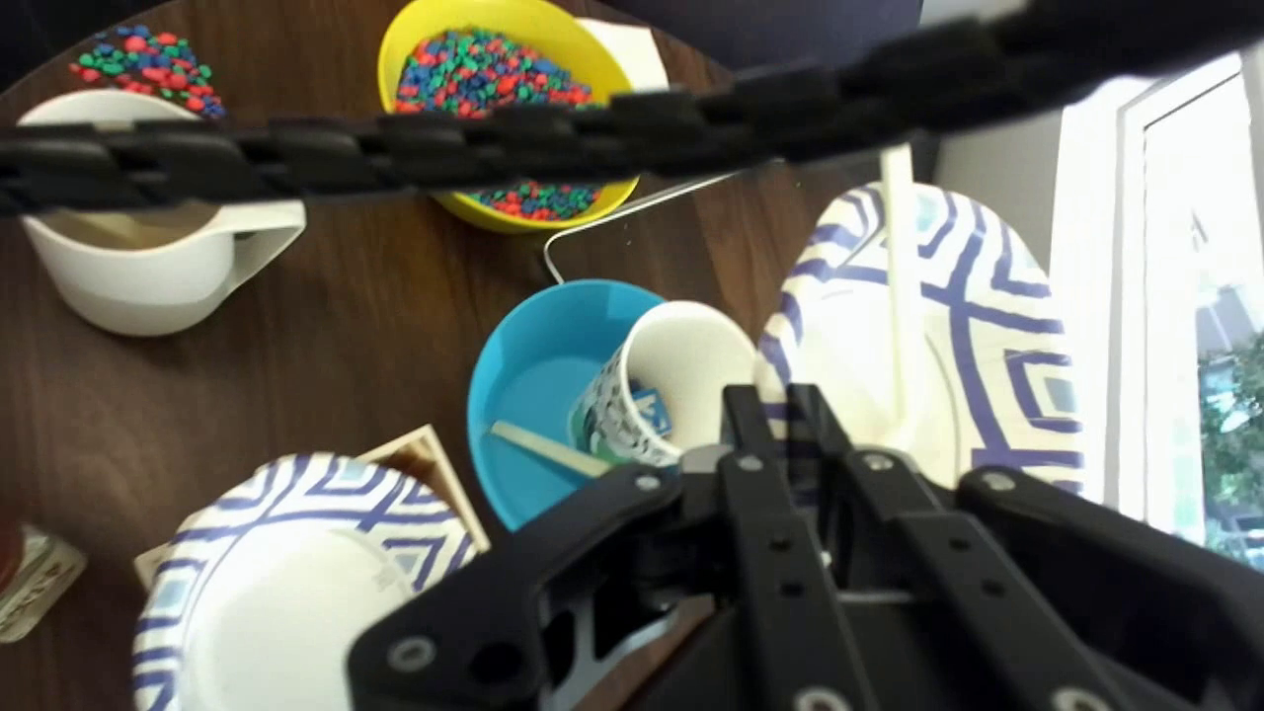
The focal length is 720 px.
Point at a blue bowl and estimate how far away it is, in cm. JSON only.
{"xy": [559, 334], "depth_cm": 45.2}
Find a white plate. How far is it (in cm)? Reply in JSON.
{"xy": [998, 398], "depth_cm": 21.0}
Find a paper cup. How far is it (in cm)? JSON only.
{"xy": [682, 356], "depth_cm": 43.5}
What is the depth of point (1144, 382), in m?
1.232
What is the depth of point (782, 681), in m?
0.071
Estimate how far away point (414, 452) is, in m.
0.415
